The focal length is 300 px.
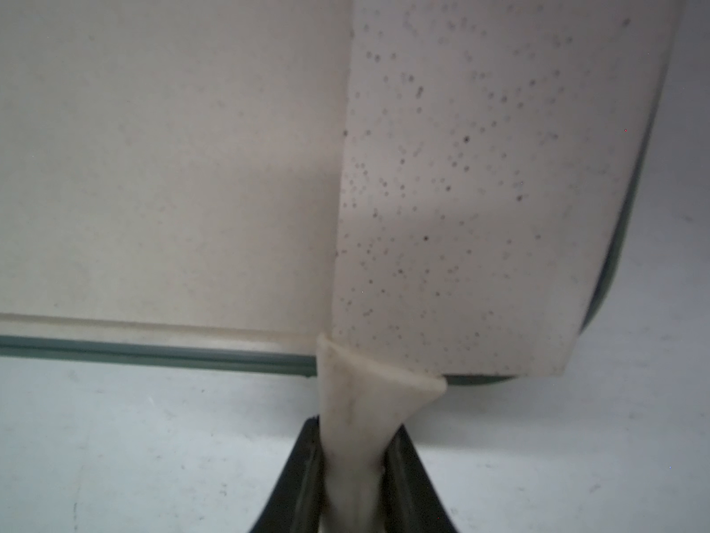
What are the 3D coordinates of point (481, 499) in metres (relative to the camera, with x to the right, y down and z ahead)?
(0.046, 0.080, 0.112)

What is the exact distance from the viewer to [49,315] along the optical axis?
0.297ft

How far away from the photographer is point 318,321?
9.3 cm

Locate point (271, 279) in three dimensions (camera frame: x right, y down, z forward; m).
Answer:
(-0.025, 0.004, 0.089)

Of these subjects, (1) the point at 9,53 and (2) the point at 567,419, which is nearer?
(1) the point at 9,53

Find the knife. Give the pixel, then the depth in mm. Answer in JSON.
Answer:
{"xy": [472, 185], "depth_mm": 73}

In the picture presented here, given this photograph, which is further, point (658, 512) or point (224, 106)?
point (658, 512)

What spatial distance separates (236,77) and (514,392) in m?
0.12

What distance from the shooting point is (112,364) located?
0.314 feet

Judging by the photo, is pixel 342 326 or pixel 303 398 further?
pixel 303 398

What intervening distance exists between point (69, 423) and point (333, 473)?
97mm

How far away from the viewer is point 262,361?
0.10 metres

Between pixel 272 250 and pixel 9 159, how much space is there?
2.95 inches

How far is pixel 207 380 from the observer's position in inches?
3.88

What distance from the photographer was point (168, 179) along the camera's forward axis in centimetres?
8.1

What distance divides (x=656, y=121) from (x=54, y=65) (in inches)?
6.24

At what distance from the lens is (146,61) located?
73 mm

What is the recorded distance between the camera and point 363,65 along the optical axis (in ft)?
0.21
